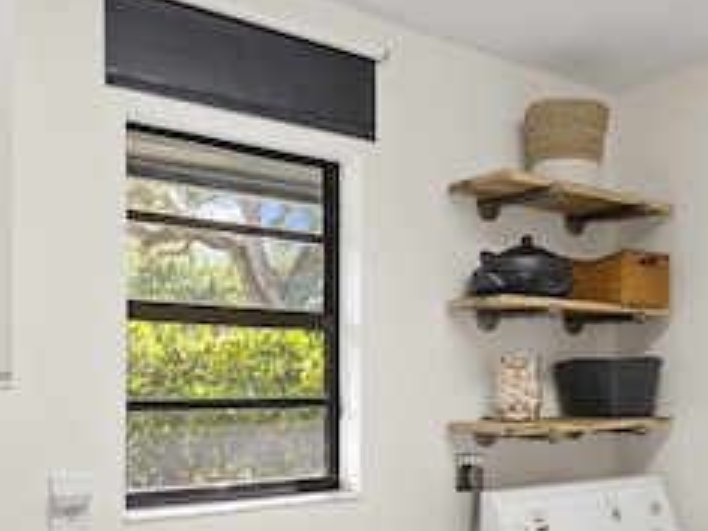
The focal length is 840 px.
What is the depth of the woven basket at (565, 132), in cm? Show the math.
Opposite edges: (520, 132), (607, 132)
Physical size ≈ 27.5 cm
Size in pixels = 607 - 520 = 87 px
Depth = focal length * physical size / size in pixels = 840 * 27.5 / 87 = 265.5 cm
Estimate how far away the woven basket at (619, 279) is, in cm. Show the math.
Opposite edges: (572, 270), (670, 283)
Physical size ≈ 32.2 cm
Size in pixels = sqrt((670 - 572)^2 + (283 - 270)^2) = 99 px
Depth = focal length * physical size / size in pixels = 840 * 32.2 / 99 = 273.2 cm
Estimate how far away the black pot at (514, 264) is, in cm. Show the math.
Opposite edges: (469, 278), (574, 280)
Physical size ≈ 31.5 cm
Size in pixels = sqrt((574 - 469)^2 + (280 - 278)^2) = 105 px
Depth = focal length * physical size / size in pixels = 840 * 31.5 / 105 = 252.0 cm
